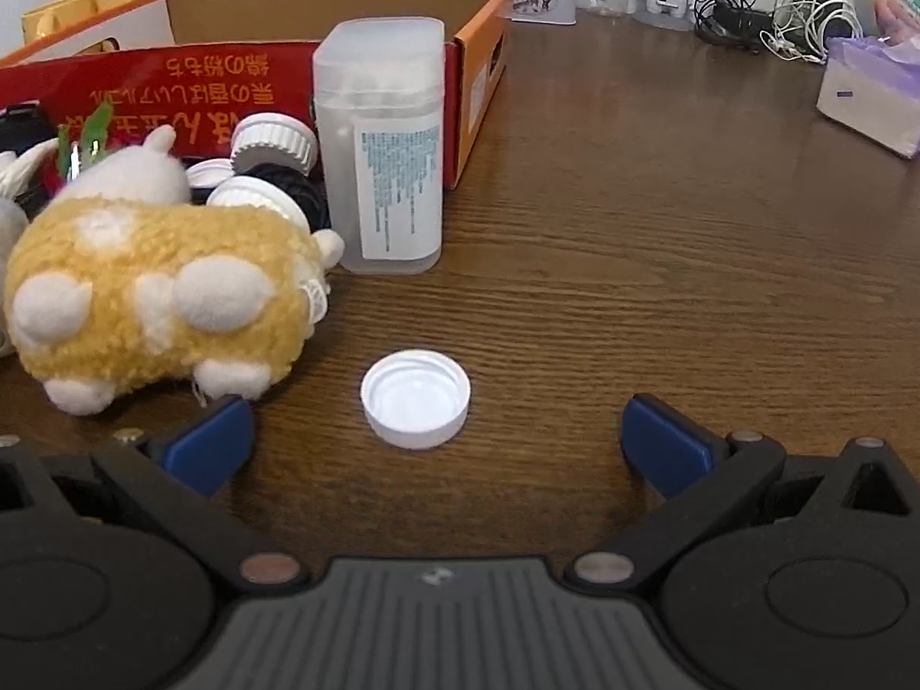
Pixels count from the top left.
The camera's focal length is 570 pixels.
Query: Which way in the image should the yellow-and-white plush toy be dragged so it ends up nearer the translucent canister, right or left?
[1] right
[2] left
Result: 1
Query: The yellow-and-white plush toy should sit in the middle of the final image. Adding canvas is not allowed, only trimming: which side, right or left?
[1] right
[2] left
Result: 1
